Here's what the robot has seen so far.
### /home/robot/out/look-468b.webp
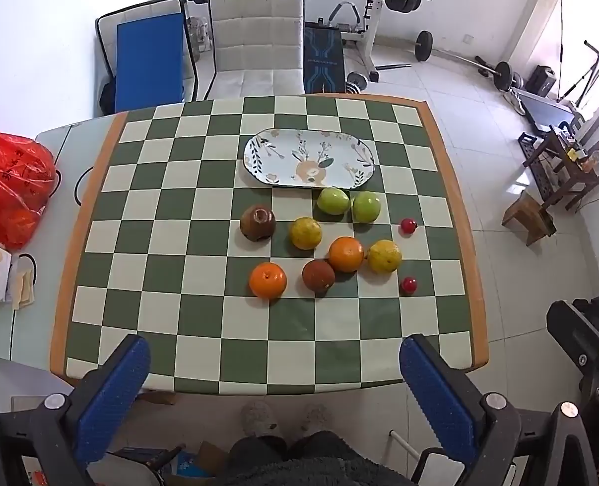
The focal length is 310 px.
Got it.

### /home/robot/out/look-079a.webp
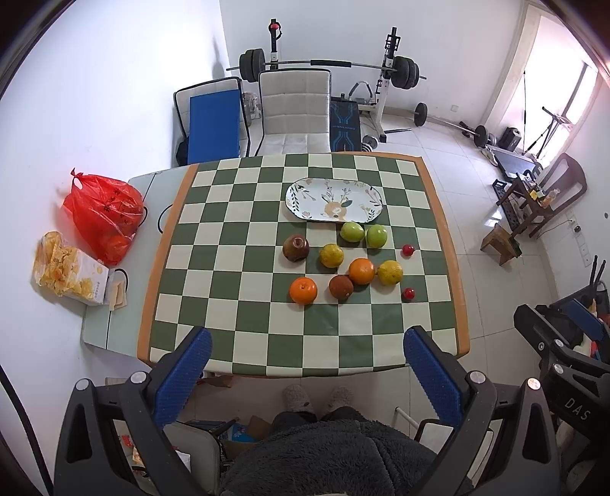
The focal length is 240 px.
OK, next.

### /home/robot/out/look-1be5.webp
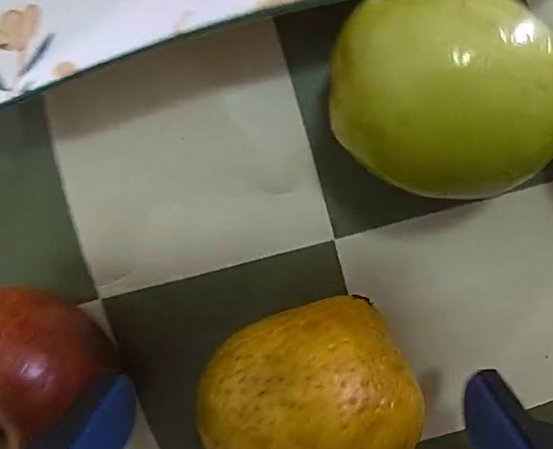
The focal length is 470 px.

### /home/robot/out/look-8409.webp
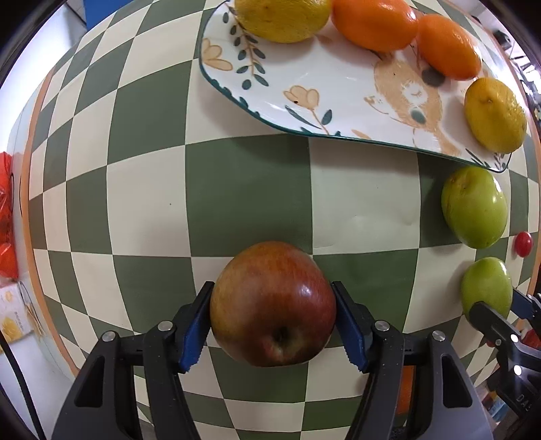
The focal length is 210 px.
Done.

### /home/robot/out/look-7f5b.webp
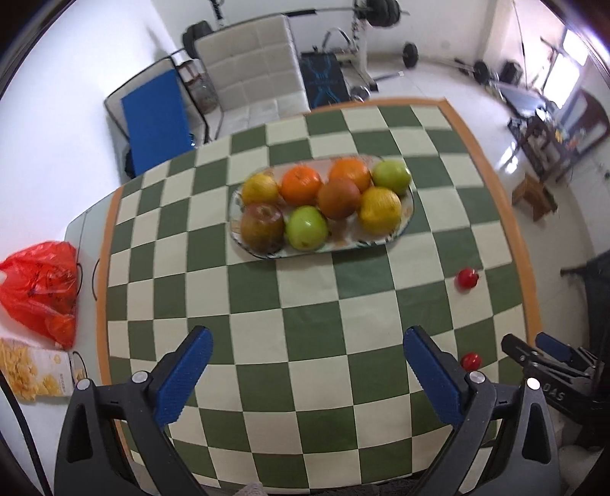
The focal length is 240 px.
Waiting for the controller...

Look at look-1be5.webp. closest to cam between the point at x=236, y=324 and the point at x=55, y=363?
point at x=55, y=363

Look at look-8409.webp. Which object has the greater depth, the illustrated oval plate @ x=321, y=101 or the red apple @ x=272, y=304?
illustrated oval plate

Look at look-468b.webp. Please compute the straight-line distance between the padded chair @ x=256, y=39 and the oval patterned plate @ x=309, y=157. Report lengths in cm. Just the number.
85.5

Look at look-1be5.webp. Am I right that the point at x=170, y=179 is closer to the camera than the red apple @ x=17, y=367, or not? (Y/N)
N

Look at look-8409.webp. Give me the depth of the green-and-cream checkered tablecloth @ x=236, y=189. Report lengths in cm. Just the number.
12.0

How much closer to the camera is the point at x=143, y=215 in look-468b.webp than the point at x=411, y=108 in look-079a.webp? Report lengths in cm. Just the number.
150.3

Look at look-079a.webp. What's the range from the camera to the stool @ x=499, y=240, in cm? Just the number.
124.1

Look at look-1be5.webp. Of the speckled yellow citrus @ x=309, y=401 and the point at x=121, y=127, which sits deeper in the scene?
point at x=121, y=127

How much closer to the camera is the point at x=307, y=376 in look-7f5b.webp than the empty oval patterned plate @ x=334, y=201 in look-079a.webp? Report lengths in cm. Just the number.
37.2

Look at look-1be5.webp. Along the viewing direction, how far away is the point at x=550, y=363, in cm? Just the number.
13.2

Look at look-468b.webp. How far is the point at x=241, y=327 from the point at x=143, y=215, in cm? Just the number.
30.6

